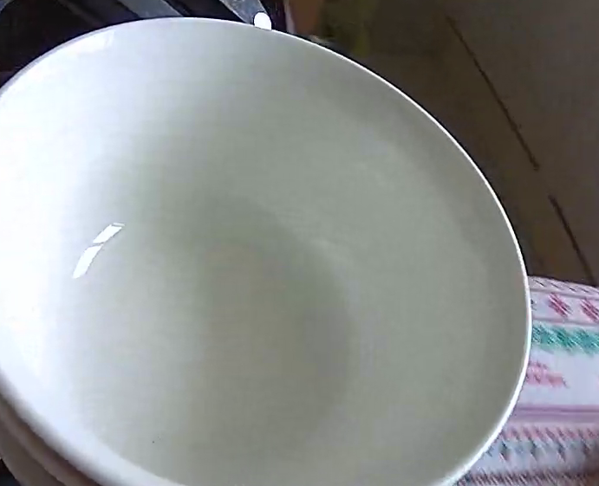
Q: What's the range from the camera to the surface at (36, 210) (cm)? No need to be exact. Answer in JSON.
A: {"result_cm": 11}
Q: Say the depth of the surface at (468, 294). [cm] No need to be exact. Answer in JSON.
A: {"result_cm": 13}
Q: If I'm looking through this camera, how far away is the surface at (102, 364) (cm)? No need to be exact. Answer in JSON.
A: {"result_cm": 12}
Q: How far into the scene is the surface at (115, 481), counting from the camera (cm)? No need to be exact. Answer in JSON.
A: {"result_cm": 7}
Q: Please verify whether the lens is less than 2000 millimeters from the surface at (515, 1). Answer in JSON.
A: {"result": true}
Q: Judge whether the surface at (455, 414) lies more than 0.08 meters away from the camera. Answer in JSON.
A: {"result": true}
